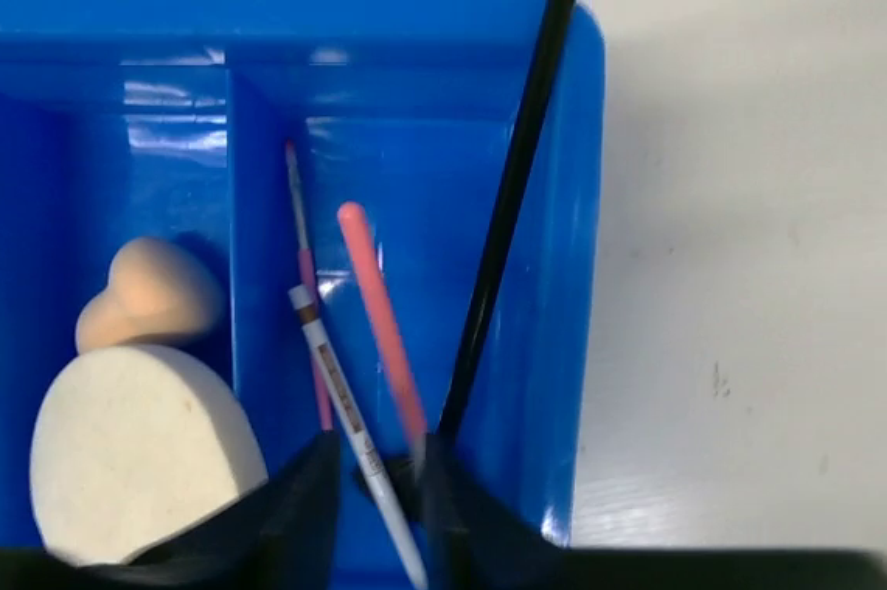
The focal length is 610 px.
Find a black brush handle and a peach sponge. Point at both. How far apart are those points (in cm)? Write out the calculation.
Black brush handle: at (514, 187), depth ~ 15.1 cm
Peach sponge: at (157, 292), depth ~ 18.9 cm
Offset across the image ~ 10.6 cm
Depth offset = 18.9 - 15.1 = 3.8 cm
Straight-line distance = sqrt(offset across the image**2 + depth offset**2) = sqrt(10.6**2 + 3.8**2) = 11.3 cm
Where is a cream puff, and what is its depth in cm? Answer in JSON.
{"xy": [142, 451], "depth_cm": 17.6}
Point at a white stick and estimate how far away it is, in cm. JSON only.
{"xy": [344, 396], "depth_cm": 22.3}
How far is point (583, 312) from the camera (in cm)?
14.5
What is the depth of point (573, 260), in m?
0.143
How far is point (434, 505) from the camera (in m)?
0.098
